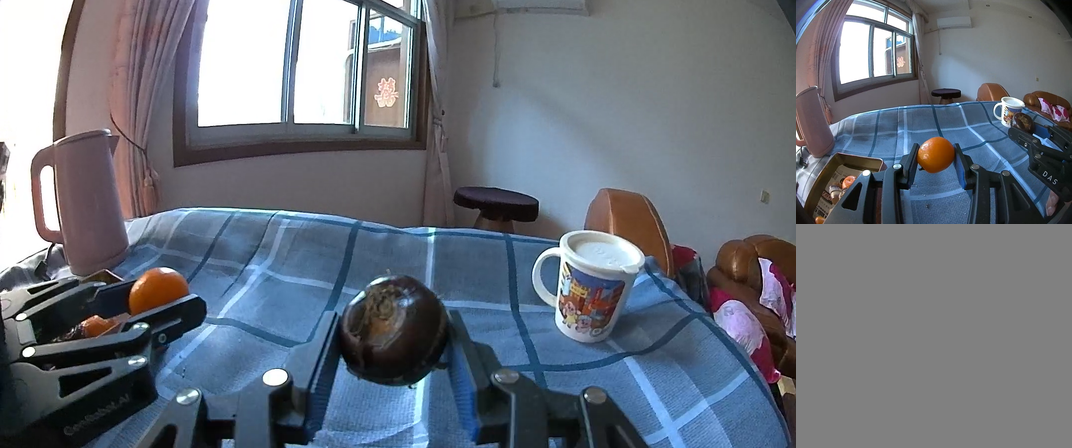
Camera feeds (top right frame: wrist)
Operator: Quick one: depth of the mandarin seen at <936, 154>? Roughly is fine.
Robot: Looks like 93 mm.
Operator: Report the depth value at the checked tabletop seen at <916, 124>. Roughly is fine.
Robot: Depth: 343 mm.
Operator: What is the depth value of pixel <885, 95>? Roughly is fine.
Robot: About 1435 mm from the camera.
Operator: How far does pixel <881, 39> lie from the point of view of this shot? Roughly is fine.
Robot: The depth is 1185 mm.
Operator: In this picture, how far from the camera is pixel <952, 180>? Roughly is fine.
Robot: 169 mm.
